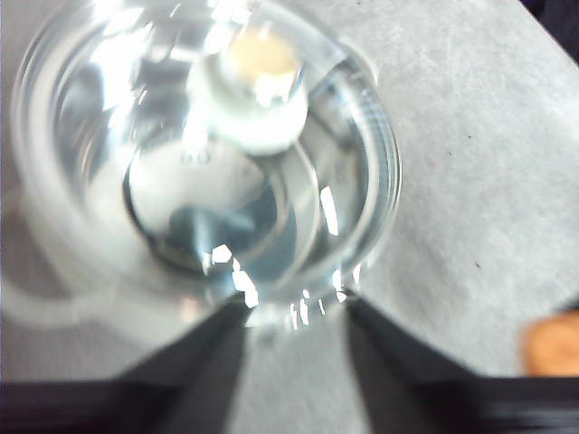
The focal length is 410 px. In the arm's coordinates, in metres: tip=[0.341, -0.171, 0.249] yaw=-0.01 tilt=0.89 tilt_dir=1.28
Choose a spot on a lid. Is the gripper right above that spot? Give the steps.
Lid: at (209, 163)
Spot straight below the gripper: (201, 390)
Error right in the picture ≈ -0.020 m
Error up in the picture ≈ 0.171 m
Picture right, in the arm's axes = (cos(yaw), sin(yaw)) = (cos(-0.01), sin(-0.01)) = (1.000, -0.010)
Picture up, in the arm's axes = (-sin(yaw), cos(yaw)) = (0.010, 1.000)
Move = error right * picture right + error up * picture up = -0.020 * (1.000, -0.010) + 0.171 * (0.010, 1.000) = (-0.018, 0.171) m
New position = tip + move = (0.341, -0.171) + (-0.018, 0.171) = (0.323, 0.000) m
Distance to move = sqrt((-0.018)^2 + 0.171^2) = 0.172 m
Lined up (within 0.02 m)? 0.172 >= 0.02, so no
